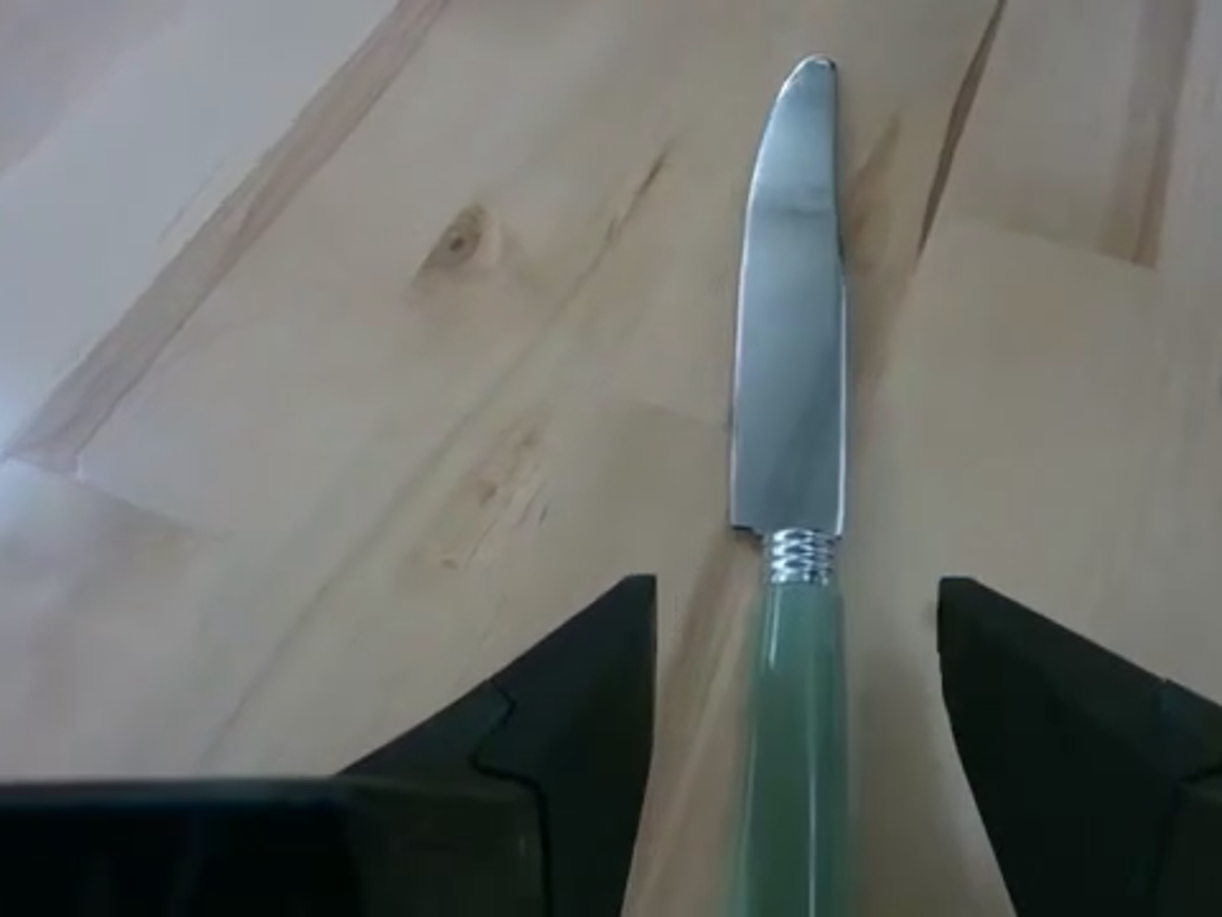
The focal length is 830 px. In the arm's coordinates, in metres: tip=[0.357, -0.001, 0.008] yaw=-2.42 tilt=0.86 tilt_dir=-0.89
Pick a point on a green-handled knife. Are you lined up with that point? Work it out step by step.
Green-handled knife: pixel (795, 485)
Spot straight below the gripper: (790, 640)
Offset right in the picture ~ 0.002 m
Offset up in the picture ~ 0.025 m
Picture right, in the arm's axes = (cos(yaw), sin(yaw)) = (cos(-2.42), sin(-2.42)) = (-0.751, -0.661)
Picture up, in the arm's axes = (-sin(yaw), cos(yaw)) = (0.661, -0.751)
Move = offset right * picture right + offset up * picture up = 0.002 * (-0.751, -0.661) + 0.025 * (0.661, -0.751) = (0.015, -0.020) m
Goal = tip + move = (0.357, -0.001) + (0.015, -0.020) = (0.372, -0.021) m
Distance to move = sqrt(0.015**2 + (-0.020)**2) = 0.025 m
Lined up (within 0.02 m)? 0.025 >= 0.02, so no
